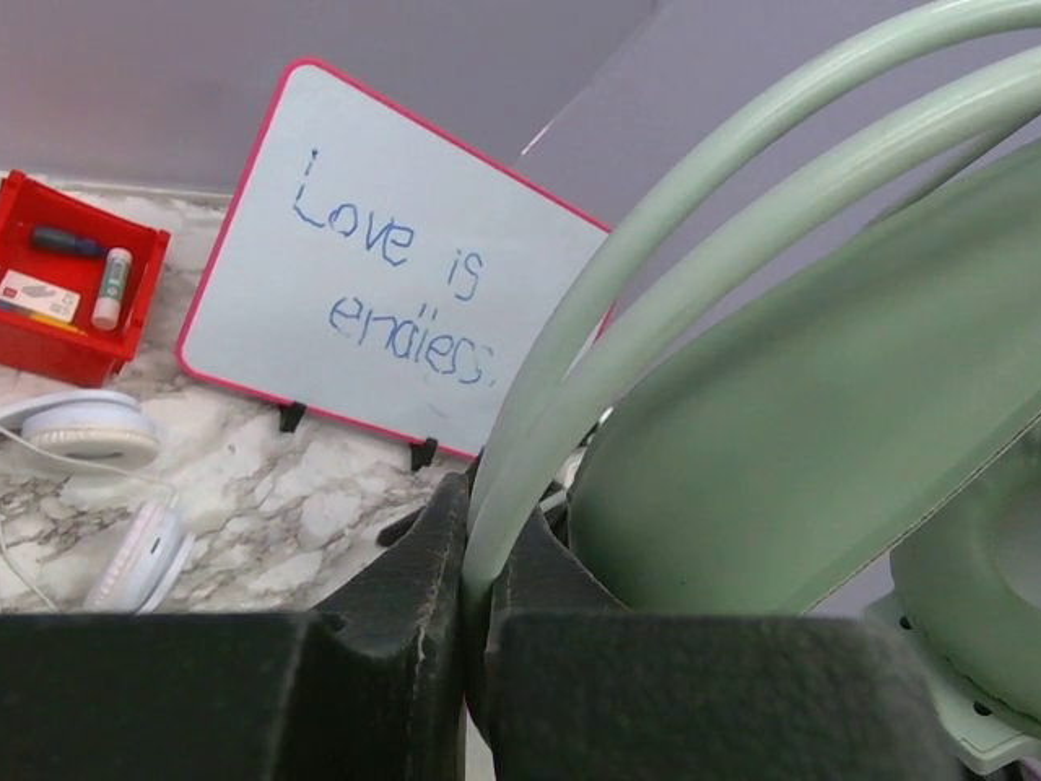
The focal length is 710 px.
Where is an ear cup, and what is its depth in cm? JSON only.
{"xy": [98, 431], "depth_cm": 51.0}
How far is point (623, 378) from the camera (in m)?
0.087
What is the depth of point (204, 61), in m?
0.625
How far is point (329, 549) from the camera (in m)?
0.670
